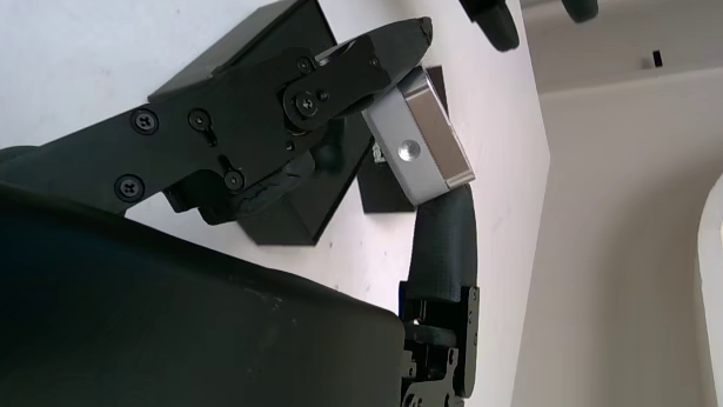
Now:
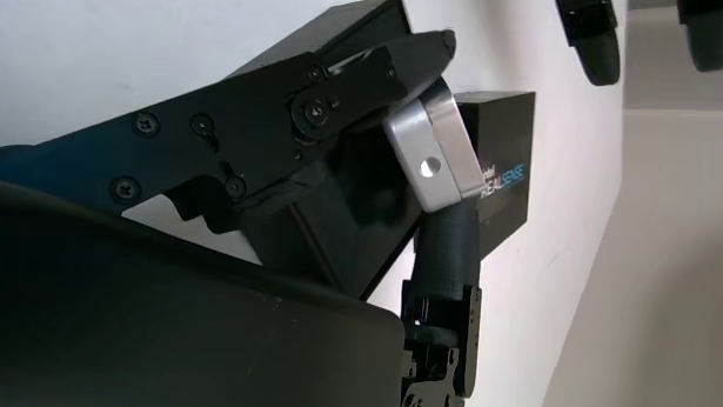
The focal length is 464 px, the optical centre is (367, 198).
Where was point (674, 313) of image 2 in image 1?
[614, 249]
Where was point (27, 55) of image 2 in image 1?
[42, 54]
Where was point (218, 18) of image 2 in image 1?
[173, 19]
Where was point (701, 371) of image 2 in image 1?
[643, 292]
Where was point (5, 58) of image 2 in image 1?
[27, 56]
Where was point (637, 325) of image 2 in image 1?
[585, 266]
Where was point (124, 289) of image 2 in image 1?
on the gripper
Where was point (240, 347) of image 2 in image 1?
on the gripper
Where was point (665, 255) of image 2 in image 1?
[599, 201]
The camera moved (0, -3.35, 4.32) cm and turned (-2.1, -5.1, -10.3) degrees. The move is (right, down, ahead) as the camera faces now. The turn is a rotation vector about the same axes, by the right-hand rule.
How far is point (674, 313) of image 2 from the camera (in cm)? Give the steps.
Match in image 1: (614, 249)
Lens distortion: small
With the camera's turn undone = (614, 249) rotated by (2.1, 5.1, 10.3) degrees = (656, 283)
Parallax in y = 283 - 313 = -30 px
Pixels from centre = 283 - 198 = 85 px
Depth = (focal length · move down - pixels from centre · move ahead) / parallax = (464 · (-3.35) - 85 · 4.32) / (-30) = (-1554.4 - 367.2) / (-30) = -1921.6 / (-30) = 64.1 cm
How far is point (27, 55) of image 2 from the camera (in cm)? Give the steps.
Match in image 1: (42, 54)
Lens distortion: small
With the camera's turn undone = (42, 54) rotated by (2.1, 5.1, 10.3) degrees = (126, -7)
Parallax in x = 126 - 27 = 99 px
Pixels from centre = 126 - 367 = -241 px
Depth = (focal length · move right - pixels from centre · move ahead) / parallax = (464 · 0 - (-241) · 4.32) / 99 = (0 - (-1041.12)) / 99 = 1041.12 / 99 = 10.5 cm
